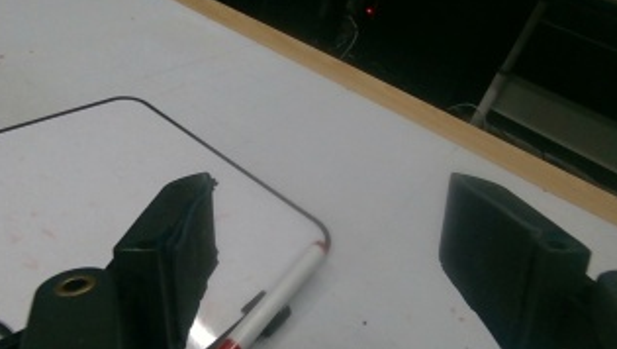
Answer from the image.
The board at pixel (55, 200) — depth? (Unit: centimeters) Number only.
23.1
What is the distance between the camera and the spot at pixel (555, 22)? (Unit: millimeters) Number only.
1394
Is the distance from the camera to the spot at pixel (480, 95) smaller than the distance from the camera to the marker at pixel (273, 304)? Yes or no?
no
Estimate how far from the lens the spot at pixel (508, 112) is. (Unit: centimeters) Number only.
158.3
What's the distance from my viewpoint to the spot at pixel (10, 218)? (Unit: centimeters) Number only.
21.4
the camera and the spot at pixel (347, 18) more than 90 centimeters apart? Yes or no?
yes
